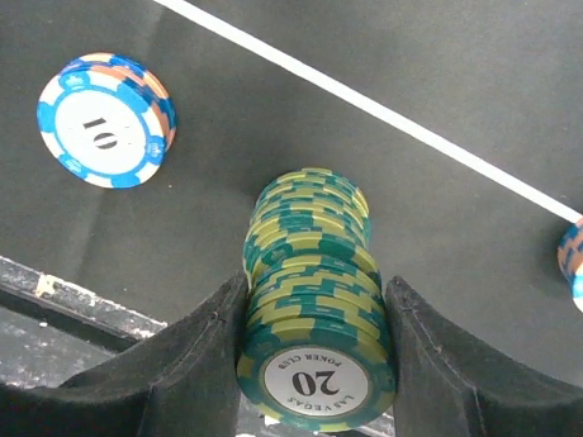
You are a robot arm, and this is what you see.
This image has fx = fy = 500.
3D distance between point (166, 413) and point (539, 62) (cm)	14
3D distance between point (390, 46) and point (9, 46) (cm)	12
3D distance between point (44, 156) and point (109, 355) (cm)	11
point (496, 90) distance to camera (cm)	15
